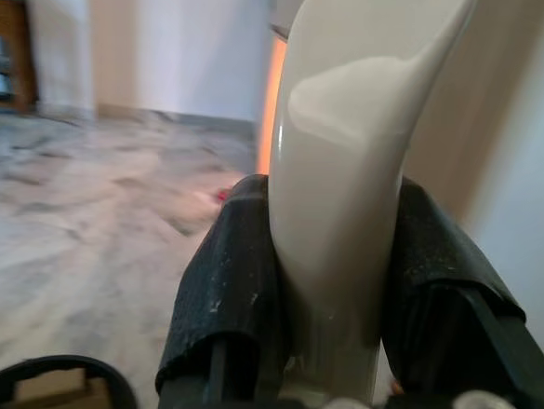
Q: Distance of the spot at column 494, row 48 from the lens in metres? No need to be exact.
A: 0.78 m.
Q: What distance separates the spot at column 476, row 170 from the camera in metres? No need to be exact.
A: 0.89 m.
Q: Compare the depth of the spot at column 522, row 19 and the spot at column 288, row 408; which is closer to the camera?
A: The spot at column 288, row 408.
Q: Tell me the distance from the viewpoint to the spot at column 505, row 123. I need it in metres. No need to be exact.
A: 0.84 m.
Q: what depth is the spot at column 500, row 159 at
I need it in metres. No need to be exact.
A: 0.87 m.
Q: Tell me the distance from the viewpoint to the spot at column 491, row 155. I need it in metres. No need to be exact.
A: 0.87 m.
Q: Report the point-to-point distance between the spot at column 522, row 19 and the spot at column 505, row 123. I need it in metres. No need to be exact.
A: 0.21 m.
